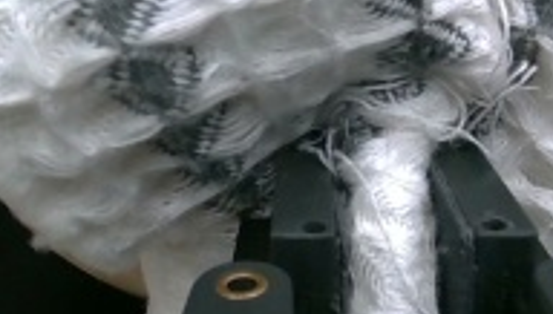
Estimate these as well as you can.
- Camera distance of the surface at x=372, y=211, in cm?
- around 8.6 cm
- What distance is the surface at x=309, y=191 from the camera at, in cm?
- around 8.5 cm
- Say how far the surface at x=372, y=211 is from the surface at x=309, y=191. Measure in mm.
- around 9 mm
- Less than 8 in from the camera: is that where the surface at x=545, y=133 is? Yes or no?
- yes
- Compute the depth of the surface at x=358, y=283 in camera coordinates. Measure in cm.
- around 8.2 cm
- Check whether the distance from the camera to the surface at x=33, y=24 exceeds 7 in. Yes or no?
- no
